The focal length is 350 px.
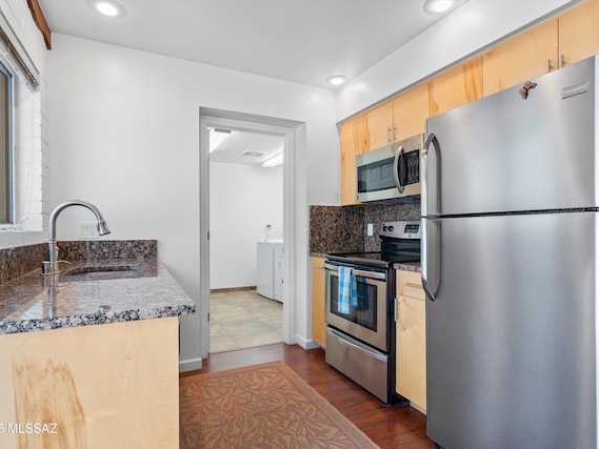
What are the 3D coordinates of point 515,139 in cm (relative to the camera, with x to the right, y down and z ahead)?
(85, -34, 139)

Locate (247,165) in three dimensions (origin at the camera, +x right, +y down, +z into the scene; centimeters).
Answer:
(-94, -108, 648)

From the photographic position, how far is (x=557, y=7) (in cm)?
160

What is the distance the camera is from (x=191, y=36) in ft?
8.18

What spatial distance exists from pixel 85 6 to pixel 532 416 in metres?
3.10

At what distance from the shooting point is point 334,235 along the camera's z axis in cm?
340

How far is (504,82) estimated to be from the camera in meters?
1.89

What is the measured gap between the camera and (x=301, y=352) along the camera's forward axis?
3.22m

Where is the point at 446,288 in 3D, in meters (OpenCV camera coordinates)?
(0.70, 0.31, 1.68)

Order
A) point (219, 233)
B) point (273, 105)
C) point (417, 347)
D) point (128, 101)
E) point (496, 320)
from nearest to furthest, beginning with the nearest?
point (496, 320), point (417, 347), point (128, 101), point (273, 105), point (219, 233)

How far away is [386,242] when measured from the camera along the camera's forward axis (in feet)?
9.82

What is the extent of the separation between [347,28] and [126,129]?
1759 mm

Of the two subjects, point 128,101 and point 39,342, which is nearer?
point 39,342

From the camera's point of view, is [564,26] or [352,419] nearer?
[564,26]

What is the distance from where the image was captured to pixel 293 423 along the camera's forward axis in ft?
6.74

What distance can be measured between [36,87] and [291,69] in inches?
71.4

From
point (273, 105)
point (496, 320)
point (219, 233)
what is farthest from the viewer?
point (219, 233)

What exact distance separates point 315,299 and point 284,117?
5.57 feet

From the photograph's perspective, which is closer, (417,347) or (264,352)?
(417,347)

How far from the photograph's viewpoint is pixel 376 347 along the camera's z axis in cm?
234

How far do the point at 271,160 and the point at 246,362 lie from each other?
3.83 meters

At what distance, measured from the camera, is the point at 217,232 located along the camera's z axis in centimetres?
622

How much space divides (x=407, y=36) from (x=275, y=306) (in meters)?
3.82
